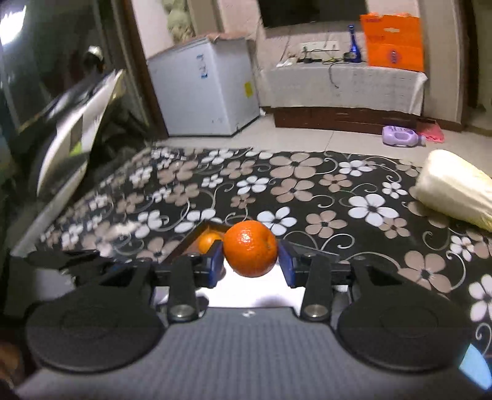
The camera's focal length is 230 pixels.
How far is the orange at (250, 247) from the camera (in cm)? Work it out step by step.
True size ≈ 3.4 cm
Opposite edges: (250, 220), (250, 277)
Apparent size = 277 − 220 = 57 px
Distance = focal length × true size / apparent size = 230 × 3.4 / 57 = 13.7 cm
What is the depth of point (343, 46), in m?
1.51
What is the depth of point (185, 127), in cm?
206.5
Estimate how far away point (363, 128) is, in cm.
148.0
